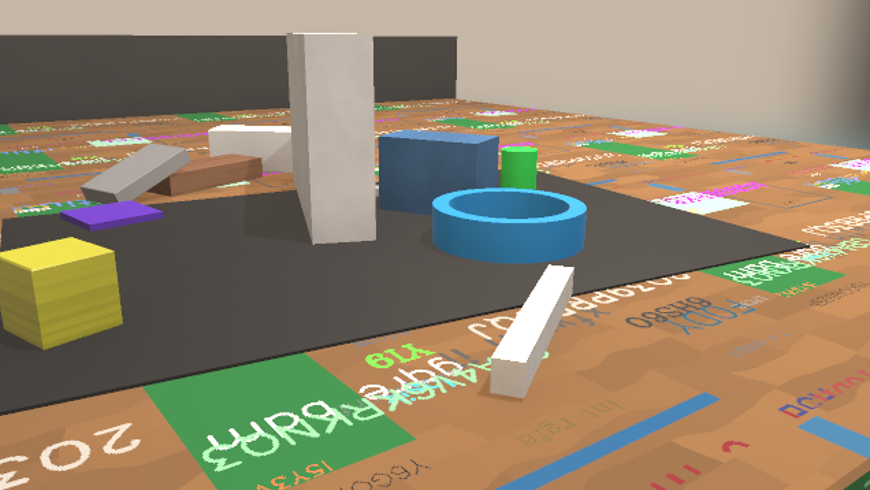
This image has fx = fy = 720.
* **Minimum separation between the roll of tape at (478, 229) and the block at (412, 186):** 0.4 cm
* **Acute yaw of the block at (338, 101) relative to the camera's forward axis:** 14 deg
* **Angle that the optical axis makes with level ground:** 16 deg
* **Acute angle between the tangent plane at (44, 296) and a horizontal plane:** 90 deg
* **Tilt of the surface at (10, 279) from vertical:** 0 deg
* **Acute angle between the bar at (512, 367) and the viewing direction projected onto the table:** 19 deg
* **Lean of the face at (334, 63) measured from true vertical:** 0 deg
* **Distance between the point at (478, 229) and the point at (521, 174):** 18.3 cm
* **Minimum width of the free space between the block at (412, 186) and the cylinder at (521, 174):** 5.0 cm
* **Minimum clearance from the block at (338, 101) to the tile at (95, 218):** 9.7 cm
